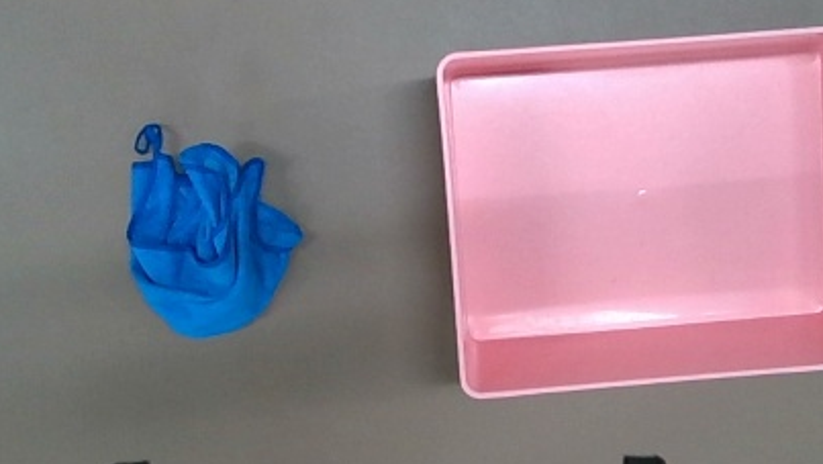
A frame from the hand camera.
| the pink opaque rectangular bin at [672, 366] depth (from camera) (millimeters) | 574 |
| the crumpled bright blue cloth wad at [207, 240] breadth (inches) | 5.1 |
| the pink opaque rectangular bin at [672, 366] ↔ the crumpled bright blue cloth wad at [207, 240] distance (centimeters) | 36.0 |
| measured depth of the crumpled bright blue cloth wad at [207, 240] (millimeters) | 605 |
